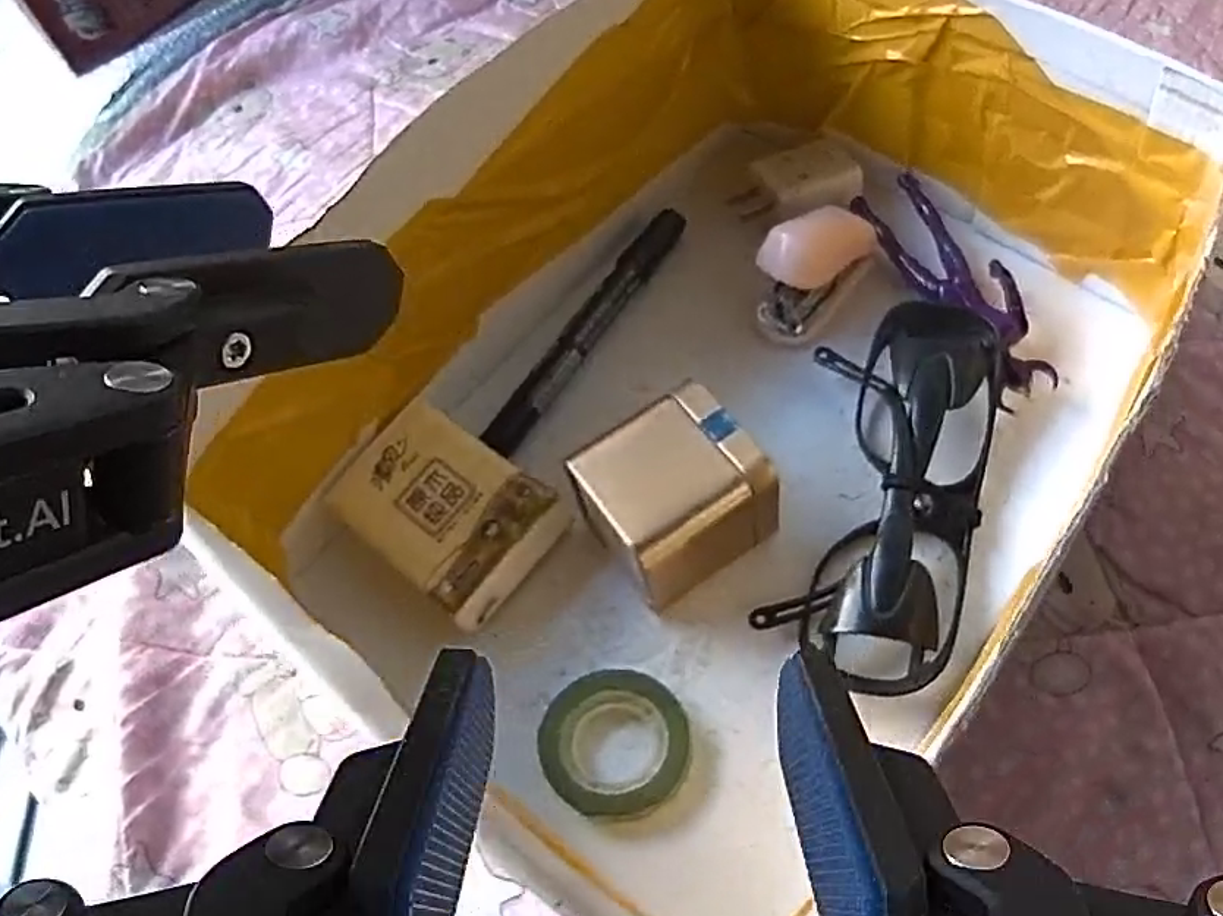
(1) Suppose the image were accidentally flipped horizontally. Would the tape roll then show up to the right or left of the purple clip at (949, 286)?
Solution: Right
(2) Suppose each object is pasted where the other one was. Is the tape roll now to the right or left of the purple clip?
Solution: Right
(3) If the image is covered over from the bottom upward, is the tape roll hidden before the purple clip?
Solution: Yes
